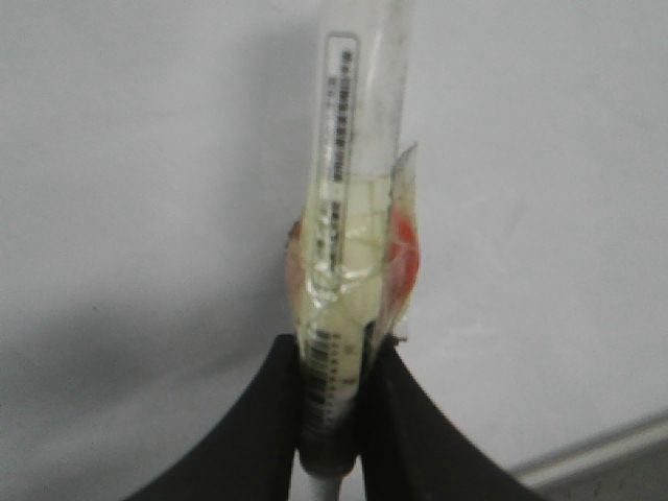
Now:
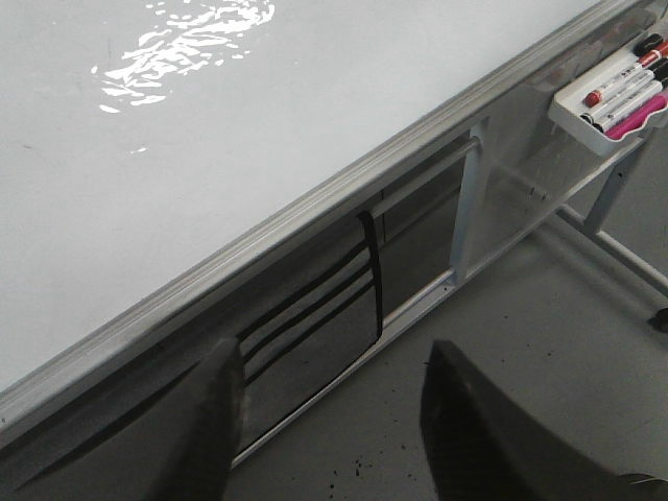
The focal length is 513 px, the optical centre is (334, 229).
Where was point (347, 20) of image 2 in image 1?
out of view
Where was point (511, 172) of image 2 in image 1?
out of view
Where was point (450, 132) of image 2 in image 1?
out of view
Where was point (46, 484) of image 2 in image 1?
on the gripper
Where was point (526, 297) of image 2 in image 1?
out of view
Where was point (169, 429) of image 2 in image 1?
on the gripper
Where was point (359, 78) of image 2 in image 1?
out of view
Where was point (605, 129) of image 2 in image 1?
out of view
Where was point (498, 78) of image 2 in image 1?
out of view
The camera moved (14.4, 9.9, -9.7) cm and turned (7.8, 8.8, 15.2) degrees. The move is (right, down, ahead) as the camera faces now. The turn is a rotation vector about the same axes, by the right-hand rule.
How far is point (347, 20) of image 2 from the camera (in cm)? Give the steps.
Match in image 1: out of view, so can't triangulate
Depth ≈ 32.4 cm
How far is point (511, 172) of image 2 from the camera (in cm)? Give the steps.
Match in image 1: out of view, so can't triangulate
Depth ≈ 61.2 cm
